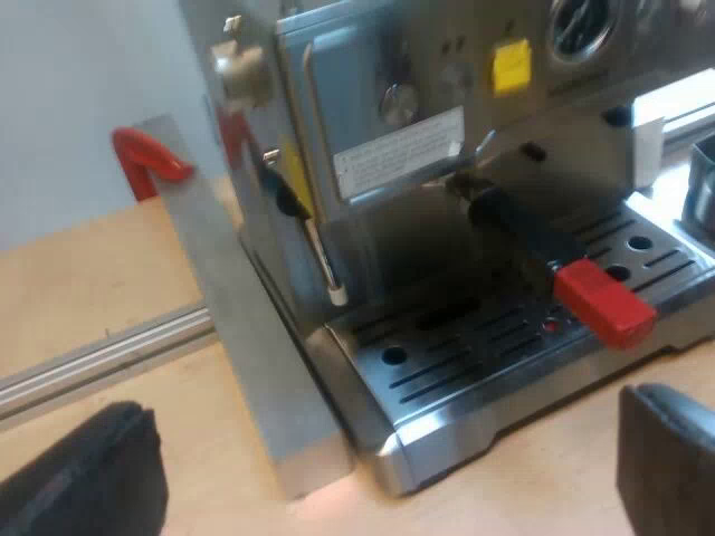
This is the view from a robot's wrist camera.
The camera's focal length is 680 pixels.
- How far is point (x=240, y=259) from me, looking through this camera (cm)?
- about 62.0 cm
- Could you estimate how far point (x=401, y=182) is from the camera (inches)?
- about 13.5 in
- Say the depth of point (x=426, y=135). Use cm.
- about 33.0 cm
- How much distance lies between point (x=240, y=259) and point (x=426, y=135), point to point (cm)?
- about 32.7 cm
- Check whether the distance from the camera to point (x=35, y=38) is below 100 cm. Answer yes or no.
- yes
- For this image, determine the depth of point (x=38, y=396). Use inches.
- about 23.1 in
